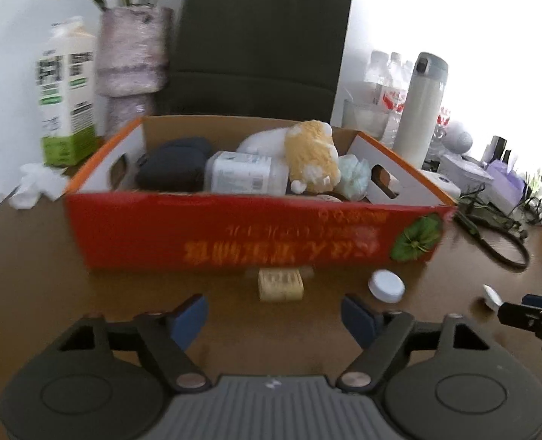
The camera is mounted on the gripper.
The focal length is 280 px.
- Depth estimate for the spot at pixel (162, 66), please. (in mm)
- 374 mm from the camera.
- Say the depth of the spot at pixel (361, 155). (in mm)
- Estimated at 386 mm.
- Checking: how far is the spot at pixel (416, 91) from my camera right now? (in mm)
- I'd say 390 mm.
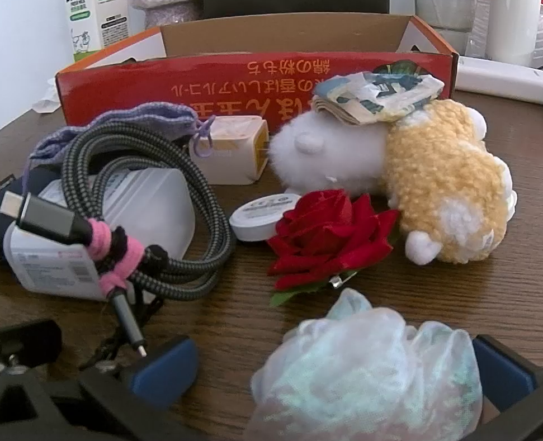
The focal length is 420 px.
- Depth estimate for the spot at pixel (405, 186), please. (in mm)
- 178 mm from the camera.
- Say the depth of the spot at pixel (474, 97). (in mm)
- Estimated at 386 mm.
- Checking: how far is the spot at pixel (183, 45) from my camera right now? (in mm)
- I'd say 508 mm.
